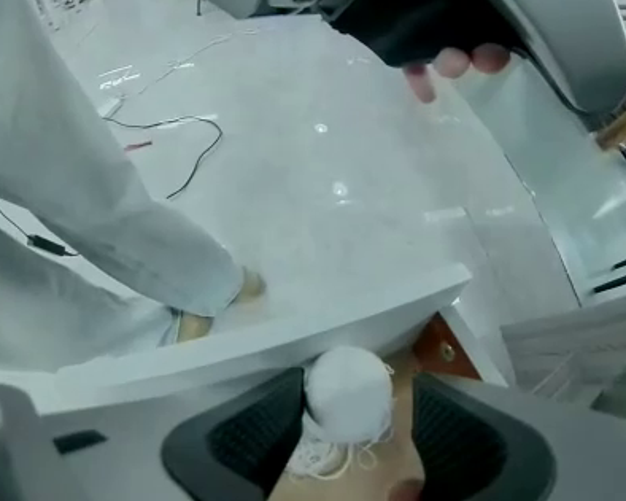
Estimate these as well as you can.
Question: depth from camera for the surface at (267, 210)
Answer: 786 mm

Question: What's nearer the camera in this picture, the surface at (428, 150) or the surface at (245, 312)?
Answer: the surface at (245, 312)

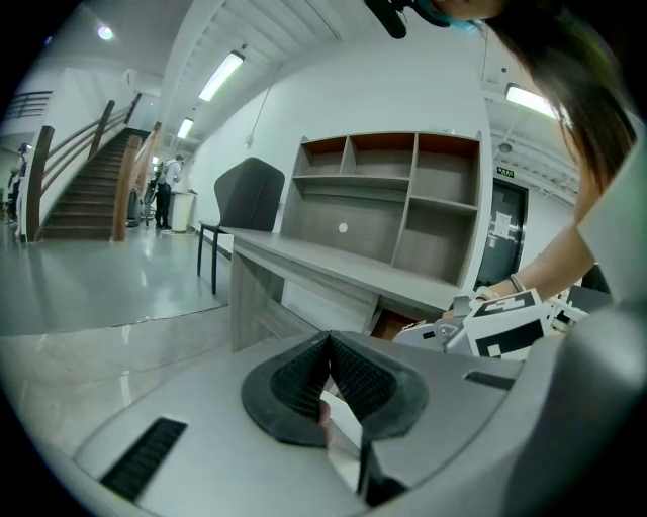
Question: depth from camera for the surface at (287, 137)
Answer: 1002 mm

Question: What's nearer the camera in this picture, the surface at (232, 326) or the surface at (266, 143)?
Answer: the surface at (232, 326)

